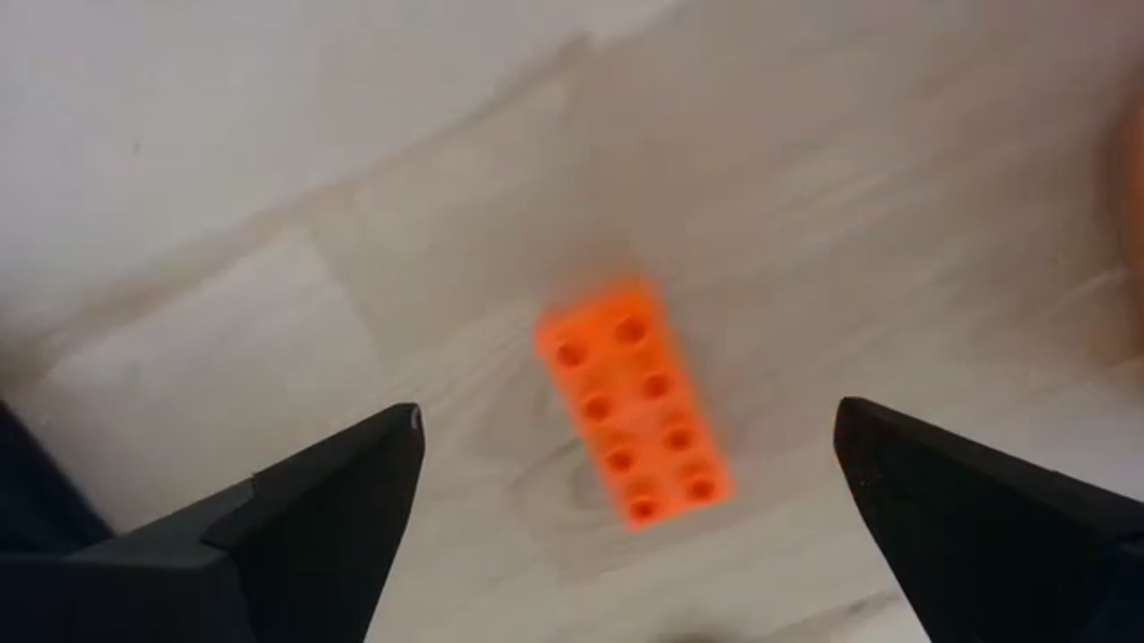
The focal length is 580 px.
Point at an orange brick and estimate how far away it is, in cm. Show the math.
Position in the image: (635, 411)
Edges: (585, 295), (687, 507)
Span in pixels = √((687 − 585)² + (507 − 295)²) = 235 px
Physical span ≈ 6.5 cm
Depth = focal length × physical span / span in pixels = 580 × 6.5 / 235 = 16.0 cm
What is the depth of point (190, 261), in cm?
16.2
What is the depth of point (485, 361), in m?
0.17
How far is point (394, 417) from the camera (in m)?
0.10
